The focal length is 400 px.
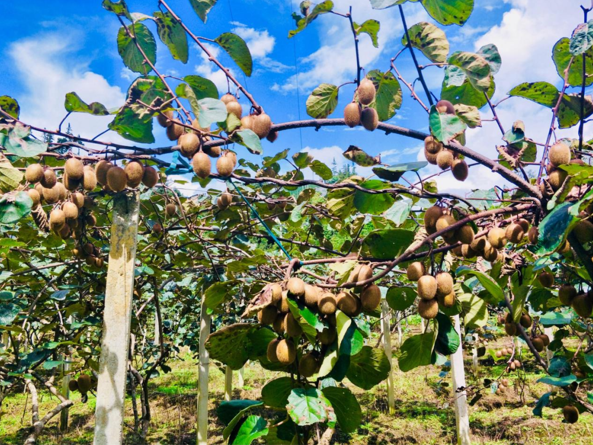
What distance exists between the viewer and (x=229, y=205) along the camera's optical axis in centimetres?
219

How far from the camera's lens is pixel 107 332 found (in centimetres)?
126

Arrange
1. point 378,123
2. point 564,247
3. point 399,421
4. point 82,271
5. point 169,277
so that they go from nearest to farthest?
1. point 564,247
2. point 378,123
3. point 82,271
4. point 169,277
5. point 399,421

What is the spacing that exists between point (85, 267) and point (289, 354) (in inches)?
85.3

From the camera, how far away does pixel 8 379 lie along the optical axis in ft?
8.14

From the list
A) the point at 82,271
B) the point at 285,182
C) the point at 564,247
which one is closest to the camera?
the point at 564,247

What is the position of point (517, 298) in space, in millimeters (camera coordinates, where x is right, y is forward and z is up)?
(556, 1002, -190)

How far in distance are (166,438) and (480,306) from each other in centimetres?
555

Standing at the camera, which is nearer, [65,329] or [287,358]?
[287,358]

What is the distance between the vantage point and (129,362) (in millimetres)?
3153

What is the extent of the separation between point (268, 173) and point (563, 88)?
4.36 feet

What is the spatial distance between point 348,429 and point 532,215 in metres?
0.68

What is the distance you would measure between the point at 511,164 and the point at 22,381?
3042 millimetres

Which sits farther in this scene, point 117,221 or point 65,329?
point 65,329

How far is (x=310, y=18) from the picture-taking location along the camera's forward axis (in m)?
0.92

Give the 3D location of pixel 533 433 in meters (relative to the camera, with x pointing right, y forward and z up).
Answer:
(2.96, 4.98, -2.64)

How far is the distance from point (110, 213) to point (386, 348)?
16.9 ft

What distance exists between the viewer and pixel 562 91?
913 mm

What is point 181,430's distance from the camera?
563 centimetres

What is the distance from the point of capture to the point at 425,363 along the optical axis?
0.99 metres

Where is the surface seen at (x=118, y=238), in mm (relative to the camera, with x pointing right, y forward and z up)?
(-605, 1349, -54)

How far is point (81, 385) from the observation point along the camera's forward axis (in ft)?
8.49

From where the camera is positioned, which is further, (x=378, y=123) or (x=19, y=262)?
(x=19, y=262)
